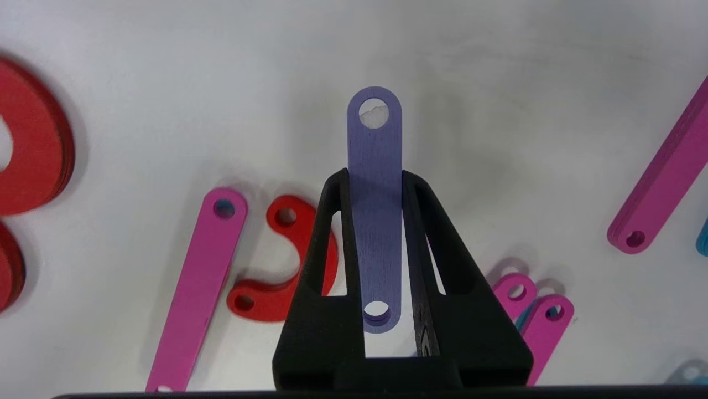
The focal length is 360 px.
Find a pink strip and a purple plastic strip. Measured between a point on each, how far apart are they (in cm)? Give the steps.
Pink strip: pixel (224, 206), depth ~ 16.6 cm
Purple plastic strip: pixel (374, 144), depth ~ 11.8 cm
Difference in the image plane ~ 7.0 cm
Depth difference = 16.6 - 11.8 = 4.8 cm
Total distance = sqrt(difference in the image plane**2 + depth difference**2) = sqrt(7.0**2 + 4.8**2) = 8.5 cm
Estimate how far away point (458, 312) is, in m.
0.075
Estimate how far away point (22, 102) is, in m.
0.145
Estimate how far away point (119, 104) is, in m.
0.154
